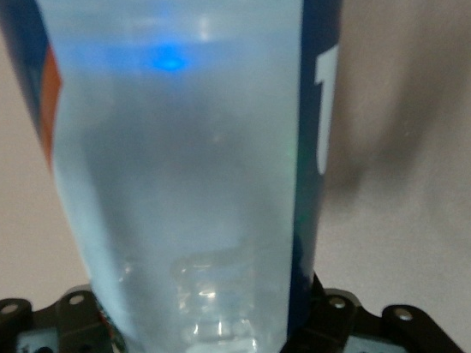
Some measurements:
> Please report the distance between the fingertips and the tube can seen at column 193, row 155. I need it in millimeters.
83 millimeters.
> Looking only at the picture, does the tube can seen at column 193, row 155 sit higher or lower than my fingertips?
Higher.
